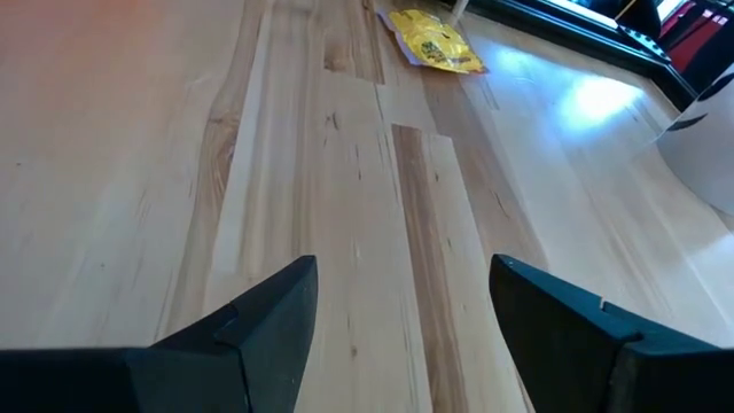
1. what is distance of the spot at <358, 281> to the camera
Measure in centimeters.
About 16.3cm from the camera.
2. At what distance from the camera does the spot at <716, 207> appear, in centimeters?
I'd estimate 33.2cm.
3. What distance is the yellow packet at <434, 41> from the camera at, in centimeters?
It's roughly 30.4cm from the lens.
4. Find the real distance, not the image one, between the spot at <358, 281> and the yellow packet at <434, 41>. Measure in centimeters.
Somewhere around 22.6cm.
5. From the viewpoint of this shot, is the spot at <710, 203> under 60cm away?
yes
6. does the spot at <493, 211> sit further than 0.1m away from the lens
yes
